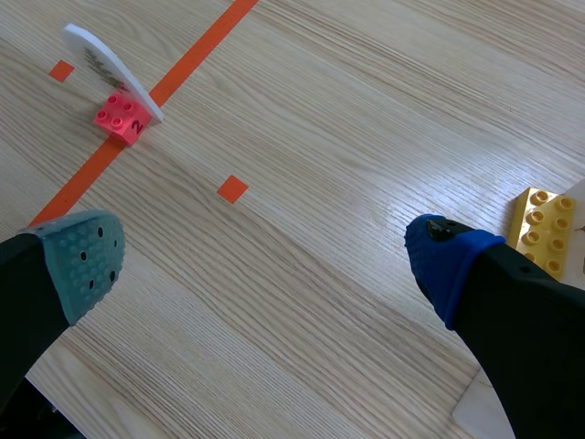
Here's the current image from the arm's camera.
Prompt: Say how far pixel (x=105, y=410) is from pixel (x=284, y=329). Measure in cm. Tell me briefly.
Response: Measured in 3D, the distance from pixel (x=105, y=410) to pixel (x=284, y=329) is 14.4 centimeters.

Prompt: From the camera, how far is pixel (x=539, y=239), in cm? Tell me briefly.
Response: The camera sees pixel (x=539, y=239) at a depth of 25.3 centimeters.

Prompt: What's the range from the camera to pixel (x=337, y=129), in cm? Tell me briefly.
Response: The camera is separated from pixel (x=337, y=129) by 31.0 centimeters.

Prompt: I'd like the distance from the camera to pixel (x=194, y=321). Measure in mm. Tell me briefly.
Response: The range from the camera to pixel (x=194, y=321) is 273 millimeters.

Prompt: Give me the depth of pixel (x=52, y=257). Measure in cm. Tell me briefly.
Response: In camera coordinates, pixel (x=52, y=257) has a depth of 8.4 centimeters.

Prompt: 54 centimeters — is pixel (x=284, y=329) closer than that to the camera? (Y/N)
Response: Y

